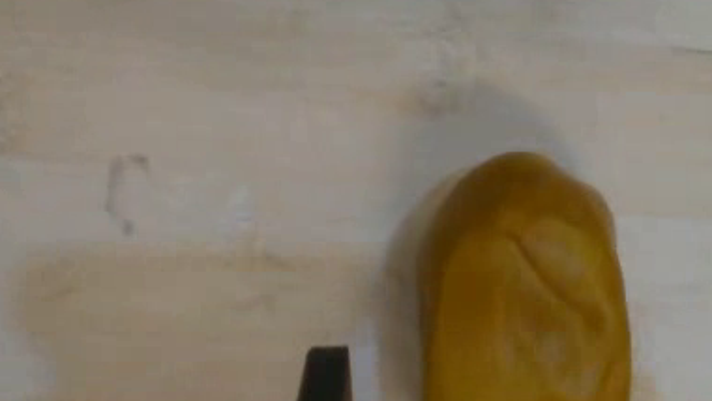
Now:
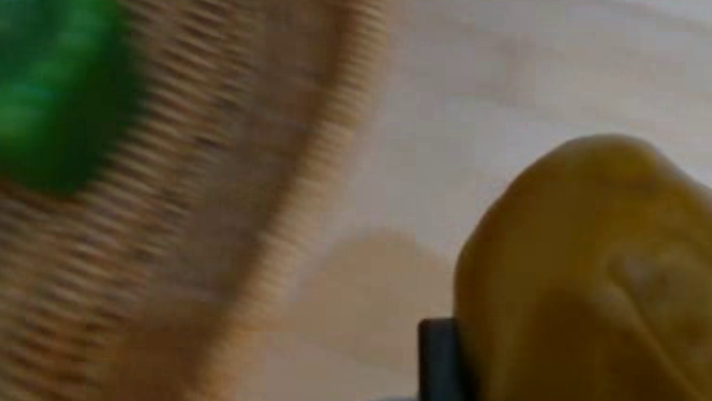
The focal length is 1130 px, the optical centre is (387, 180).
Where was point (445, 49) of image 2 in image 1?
out of view
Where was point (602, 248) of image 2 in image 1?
moved
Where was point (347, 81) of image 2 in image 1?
out of view
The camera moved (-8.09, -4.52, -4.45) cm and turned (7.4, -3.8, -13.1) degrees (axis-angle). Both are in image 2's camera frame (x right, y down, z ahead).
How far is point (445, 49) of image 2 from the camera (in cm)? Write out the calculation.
Same point in image 1: out of view, so can't triangulate
Depth by eye ≈ 39.5 cm
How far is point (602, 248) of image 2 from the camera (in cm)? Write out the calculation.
Same point in image 1: it moved, so can't triangulate
Depth by eye ≈ 15.2 cm
